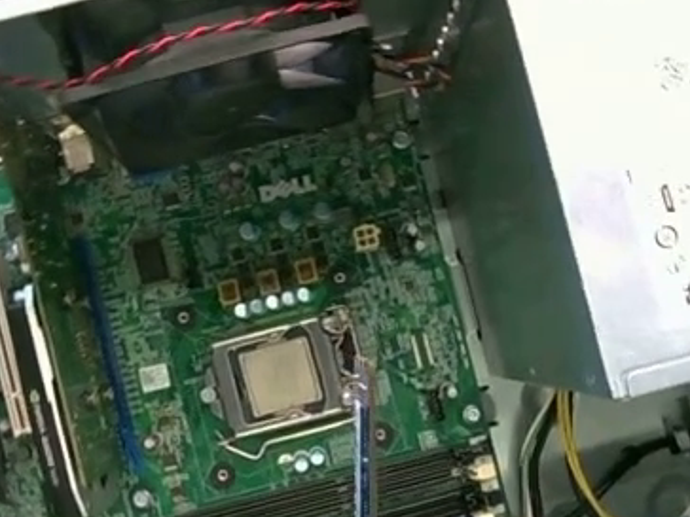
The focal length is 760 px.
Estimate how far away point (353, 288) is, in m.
0.35
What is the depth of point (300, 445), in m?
0.35
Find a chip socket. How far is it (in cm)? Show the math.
Pixel: (277, 375)
Edge pixels: (218, 391), (338, 365)
Apparent size = sqrt((338 - 218)^2 + (391 - 365)^2) = 123 px
Real size ≈ 5.6 cm
Depth = focal length * real size / apparent size = 760 * 5.6 / 123 = 34.6 cm
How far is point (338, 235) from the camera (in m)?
0.35
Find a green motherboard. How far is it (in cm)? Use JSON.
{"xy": [146, 341], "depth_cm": 34.7}
